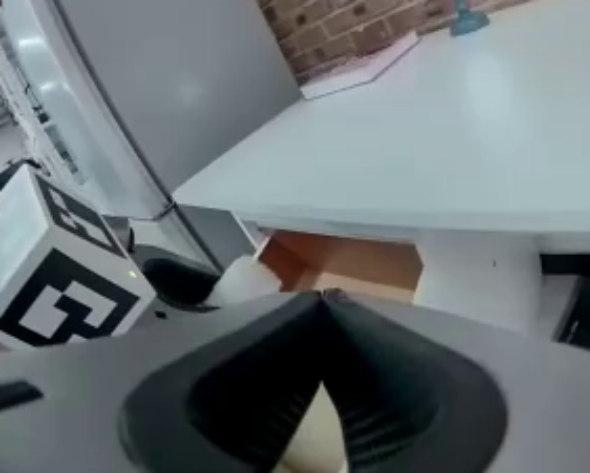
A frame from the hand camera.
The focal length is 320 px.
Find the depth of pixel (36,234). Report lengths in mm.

approx. 122 mm

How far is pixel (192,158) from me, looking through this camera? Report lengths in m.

approx. 0.649 m

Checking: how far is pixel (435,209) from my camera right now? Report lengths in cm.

approx. 16.0 cm

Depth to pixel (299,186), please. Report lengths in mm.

approx. 273 mm

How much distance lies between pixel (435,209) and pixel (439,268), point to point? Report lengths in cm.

approx. 16.1 cm

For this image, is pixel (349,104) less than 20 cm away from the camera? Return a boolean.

false

